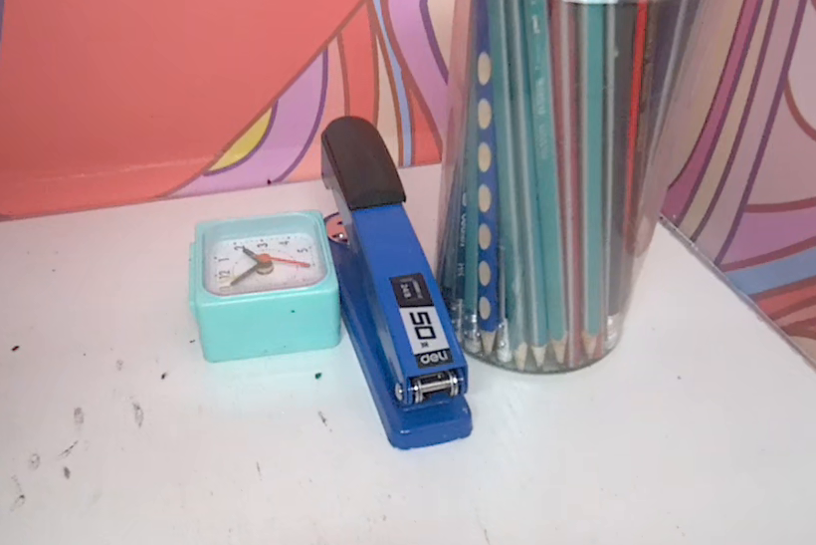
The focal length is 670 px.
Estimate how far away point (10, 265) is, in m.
0.34
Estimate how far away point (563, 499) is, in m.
0.24
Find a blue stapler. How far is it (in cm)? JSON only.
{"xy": [399, 325], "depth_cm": 25.5}
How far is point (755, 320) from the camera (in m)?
0.32
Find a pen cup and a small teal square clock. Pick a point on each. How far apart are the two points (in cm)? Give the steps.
Pen cup: pixel (578, 14), depth ≈ 20.4 cm
Small teal square clock: pixel (267, 305), depth ≈ 28.3 cm
Difference in the image plane ≈ 13.0 cm
Depth difference = 28.3 − 20.4 = 7.9 cm
Distance = √(difference in the image plane² + depth difference²) = √(13.0² + 7.9²) = 15.2 cm
